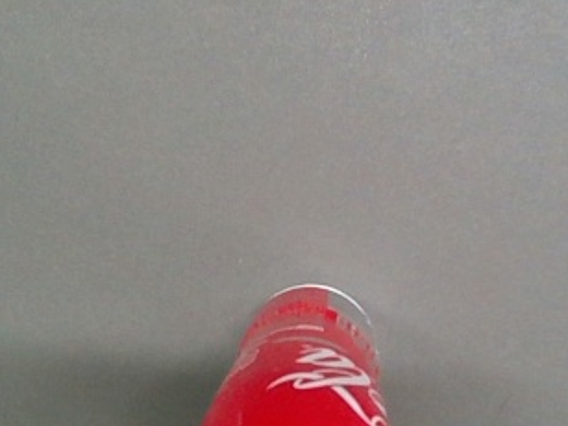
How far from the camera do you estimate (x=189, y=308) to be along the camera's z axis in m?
0.285

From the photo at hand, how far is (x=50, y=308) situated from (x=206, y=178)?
0.267 feet

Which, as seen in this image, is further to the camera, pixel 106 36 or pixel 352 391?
pixel 106 36

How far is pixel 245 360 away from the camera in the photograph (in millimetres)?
195

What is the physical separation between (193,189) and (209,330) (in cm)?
5.6

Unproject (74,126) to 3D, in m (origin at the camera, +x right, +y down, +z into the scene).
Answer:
(-0.078, -0.032, 0.281)

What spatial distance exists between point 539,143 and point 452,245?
0.168 ft

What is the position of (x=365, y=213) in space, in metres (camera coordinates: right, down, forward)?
(0.032, 0.001, 0.277)

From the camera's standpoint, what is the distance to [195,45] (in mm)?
275

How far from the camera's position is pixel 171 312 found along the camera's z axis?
0.938 feet

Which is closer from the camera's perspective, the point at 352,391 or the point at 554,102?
the point at 352,391

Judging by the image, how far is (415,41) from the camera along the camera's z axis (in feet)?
0.885

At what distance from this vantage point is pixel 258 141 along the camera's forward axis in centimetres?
27.7

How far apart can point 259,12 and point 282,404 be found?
0.162 metres

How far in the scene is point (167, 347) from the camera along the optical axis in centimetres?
28.8

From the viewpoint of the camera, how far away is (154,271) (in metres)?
0.285

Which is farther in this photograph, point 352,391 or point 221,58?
point 221,58

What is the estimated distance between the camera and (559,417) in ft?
0.923

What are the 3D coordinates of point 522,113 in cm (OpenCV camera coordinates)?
(9.1, -3.8, 27.0)

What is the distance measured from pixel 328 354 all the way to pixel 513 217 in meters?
0.122

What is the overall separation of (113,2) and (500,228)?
16.8cm
